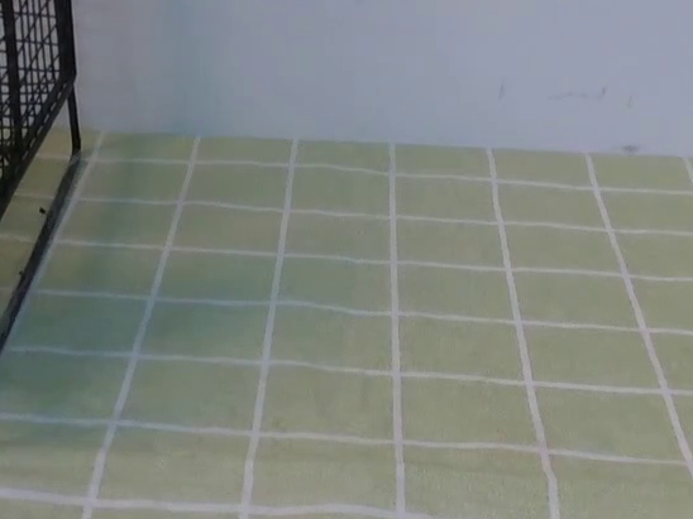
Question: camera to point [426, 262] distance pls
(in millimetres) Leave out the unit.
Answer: 505

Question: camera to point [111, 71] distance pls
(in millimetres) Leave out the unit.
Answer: 585

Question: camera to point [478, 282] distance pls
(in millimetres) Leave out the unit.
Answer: 493

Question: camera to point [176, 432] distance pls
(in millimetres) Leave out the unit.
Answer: 390

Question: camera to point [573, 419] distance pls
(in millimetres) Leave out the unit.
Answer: 414

